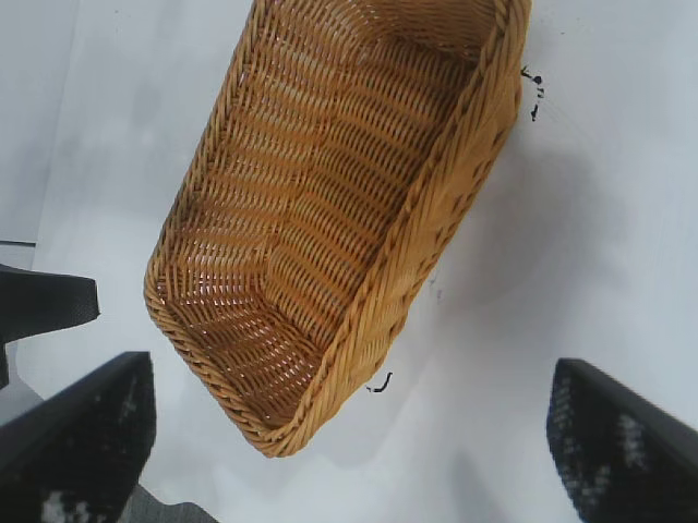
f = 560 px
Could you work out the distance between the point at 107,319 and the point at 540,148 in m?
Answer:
0.479 m
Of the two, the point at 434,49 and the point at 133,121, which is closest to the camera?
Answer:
The point at 434,49
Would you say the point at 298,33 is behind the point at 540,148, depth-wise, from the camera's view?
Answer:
Yes
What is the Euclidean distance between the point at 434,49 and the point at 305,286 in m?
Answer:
0.191 m
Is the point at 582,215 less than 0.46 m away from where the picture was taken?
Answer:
Yes
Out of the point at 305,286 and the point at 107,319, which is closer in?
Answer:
The point at 305,286
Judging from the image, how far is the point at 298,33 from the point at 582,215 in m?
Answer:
0.217 m
